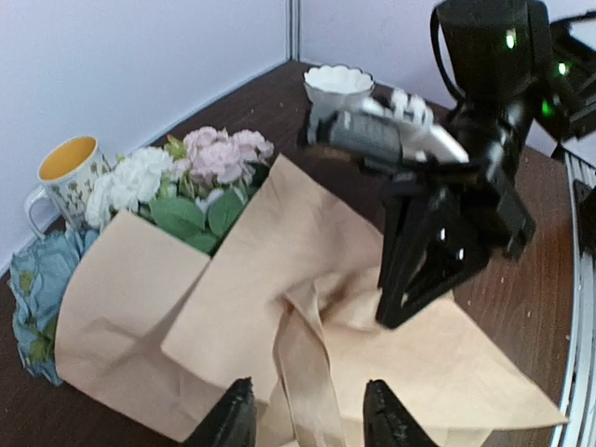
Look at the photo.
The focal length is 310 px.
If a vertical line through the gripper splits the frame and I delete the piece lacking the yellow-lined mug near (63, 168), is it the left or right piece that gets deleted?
right
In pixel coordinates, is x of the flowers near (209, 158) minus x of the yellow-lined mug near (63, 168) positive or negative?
positive
